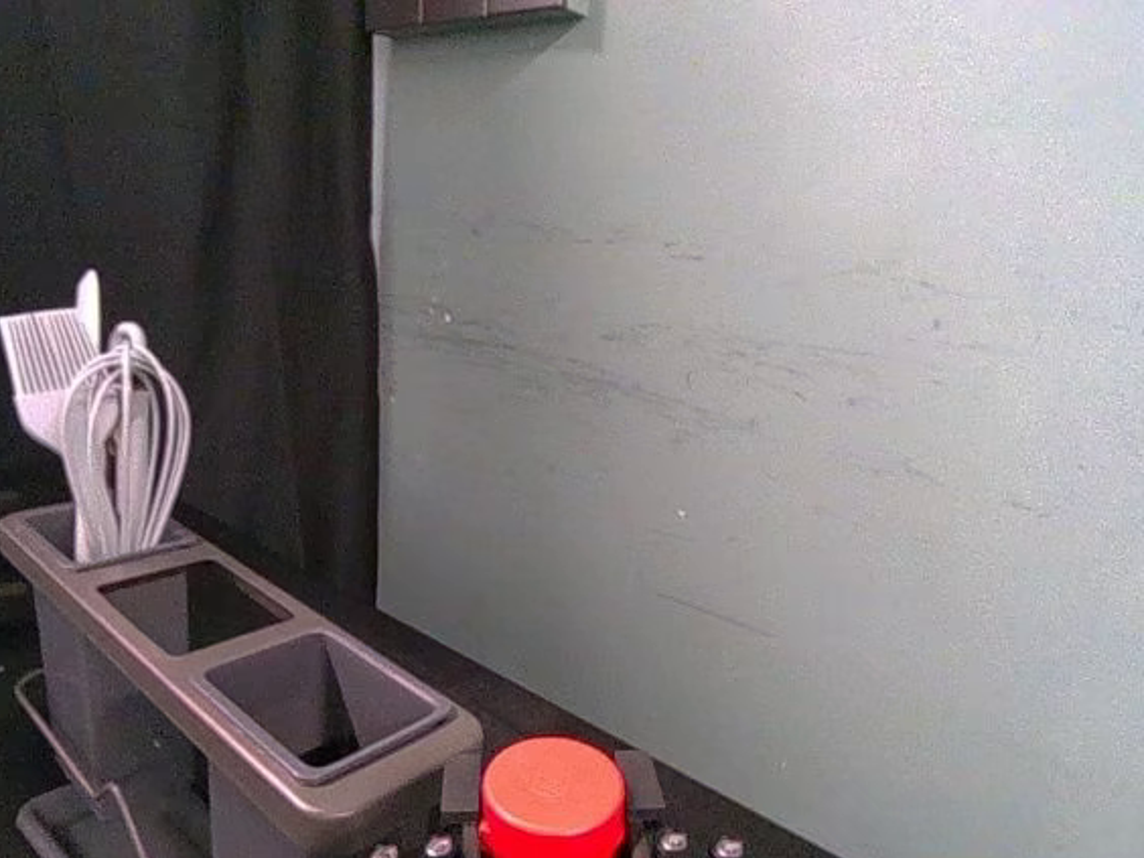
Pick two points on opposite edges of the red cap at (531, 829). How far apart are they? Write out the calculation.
Physical size ~ 2.5 cm
Edge pixels: (479, 829), (627, 829)
Apparent size = 627 - 479 = 148 px
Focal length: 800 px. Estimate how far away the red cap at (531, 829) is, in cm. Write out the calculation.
Distance = focal length * physical size / apparent size = 800 * 2.5 / 148 = 13.5 cm
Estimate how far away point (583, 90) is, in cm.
73.8
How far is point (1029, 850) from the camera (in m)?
0.63
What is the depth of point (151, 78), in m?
0.79
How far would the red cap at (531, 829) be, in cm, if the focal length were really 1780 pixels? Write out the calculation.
Distance = focal length * physical size / apparent size = 1780 * 2.5 / 148 = 30.1 cm
